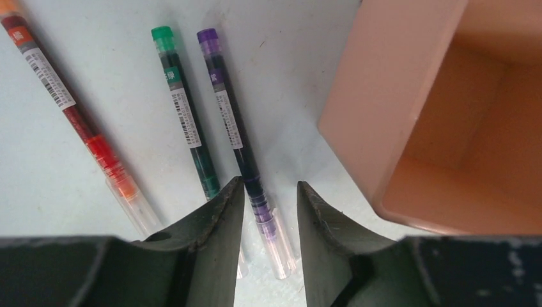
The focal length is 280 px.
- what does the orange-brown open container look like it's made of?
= Smooth plastic, by the look of it
- distance camera the point at (x=328, y=13)
In metres, please. Digits only.
= 0.131
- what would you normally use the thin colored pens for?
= They're normally used for writing or drawing in color.
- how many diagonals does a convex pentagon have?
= A convex pentagon has five diagonals.
- In this image, is the red-orange pen at (x=70, y=109) over 0.2 m away from the camera? Yes or no?
= No.
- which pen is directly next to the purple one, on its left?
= The green pen
